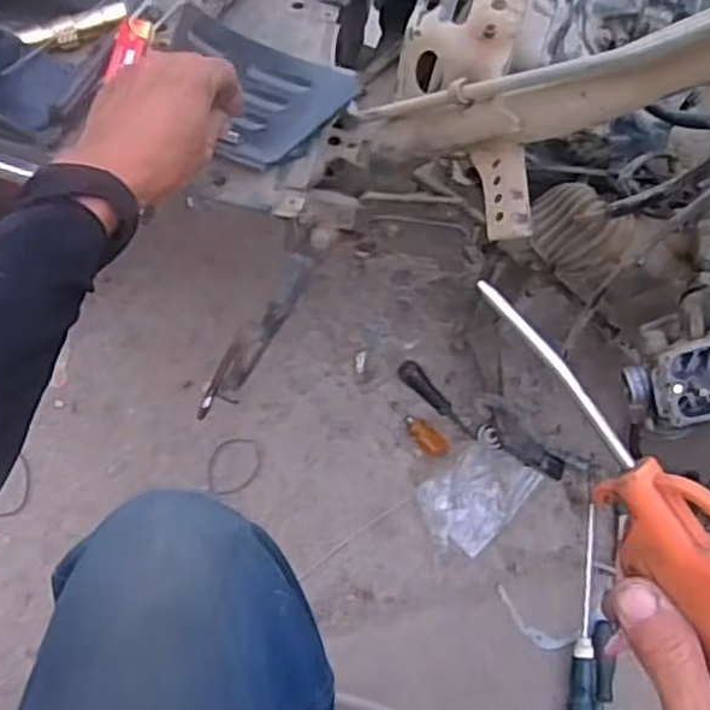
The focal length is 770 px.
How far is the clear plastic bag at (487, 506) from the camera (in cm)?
85.1
